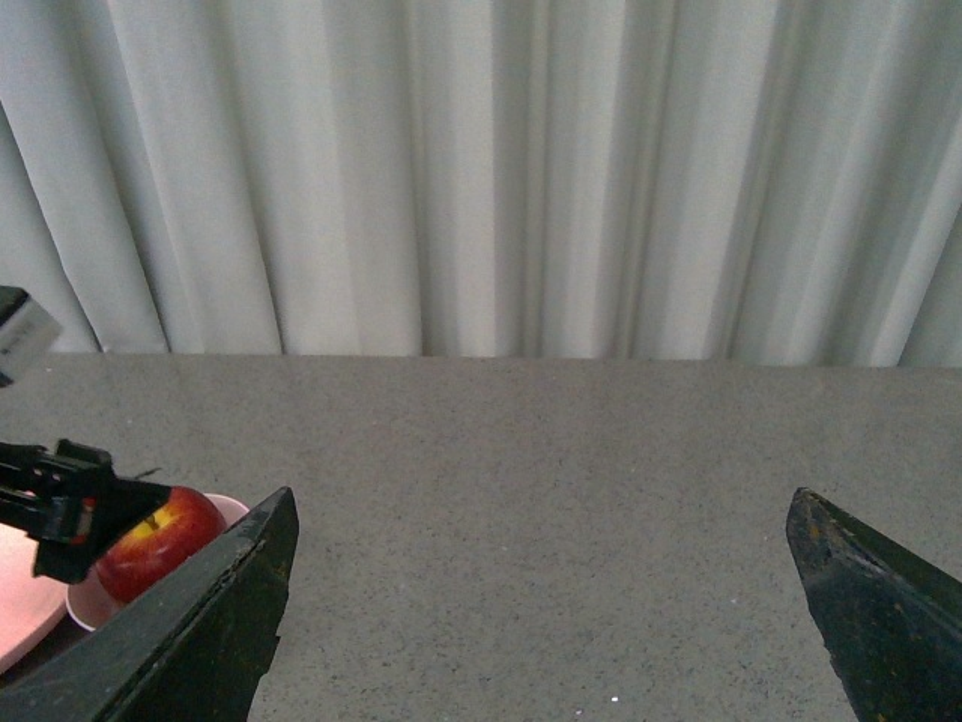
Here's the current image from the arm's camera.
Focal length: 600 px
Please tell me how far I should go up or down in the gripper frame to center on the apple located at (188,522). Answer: Down 20.2 cm
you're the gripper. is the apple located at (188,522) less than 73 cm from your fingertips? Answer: Yes
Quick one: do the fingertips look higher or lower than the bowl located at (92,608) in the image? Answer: Higher
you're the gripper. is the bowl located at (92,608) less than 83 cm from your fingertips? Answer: Yes
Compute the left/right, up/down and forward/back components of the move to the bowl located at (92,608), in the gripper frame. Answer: Left 26.3 cm, down 26.0 cm and forward 18.0 cm
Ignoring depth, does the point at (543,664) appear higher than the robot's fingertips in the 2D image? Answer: No
